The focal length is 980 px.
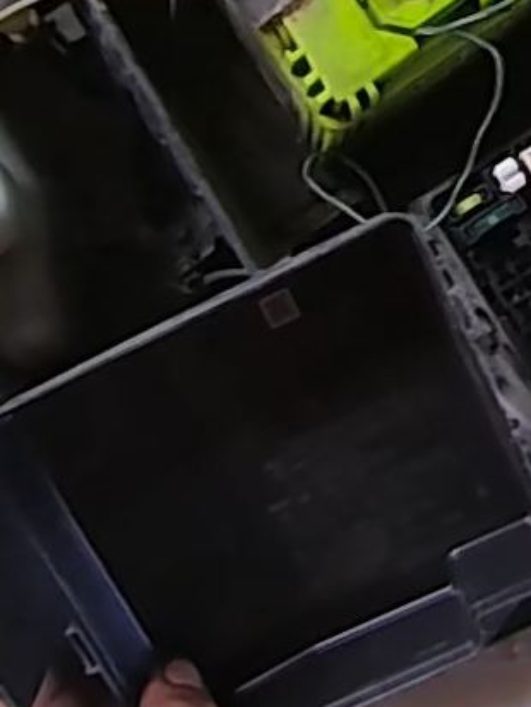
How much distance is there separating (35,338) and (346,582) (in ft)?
0.798

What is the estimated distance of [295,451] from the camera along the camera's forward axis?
352mm

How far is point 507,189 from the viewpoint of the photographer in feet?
1.251

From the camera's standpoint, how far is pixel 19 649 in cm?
29.0

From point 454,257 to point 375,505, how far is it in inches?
4.30

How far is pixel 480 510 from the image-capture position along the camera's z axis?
356 mm

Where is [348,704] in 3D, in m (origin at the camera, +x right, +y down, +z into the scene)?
(0.029, 0.121, 0.335)

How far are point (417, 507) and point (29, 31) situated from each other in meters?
0.381

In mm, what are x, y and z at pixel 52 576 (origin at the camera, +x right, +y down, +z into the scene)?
(-70, 73, 328)

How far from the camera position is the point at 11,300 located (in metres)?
0.533

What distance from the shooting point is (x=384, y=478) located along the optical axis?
0.353 metres

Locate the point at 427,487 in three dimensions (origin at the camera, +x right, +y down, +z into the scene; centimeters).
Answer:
(5.9, 4.9, 35.4)

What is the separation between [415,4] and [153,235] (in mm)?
361

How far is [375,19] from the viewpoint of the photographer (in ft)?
1.153

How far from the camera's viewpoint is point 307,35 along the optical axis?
35.1cm

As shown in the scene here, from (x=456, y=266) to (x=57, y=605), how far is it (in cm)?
20.0

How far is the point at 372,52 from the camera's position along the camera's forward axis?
0.351 m

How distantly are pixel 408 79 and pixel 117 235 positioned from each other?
1.043ft
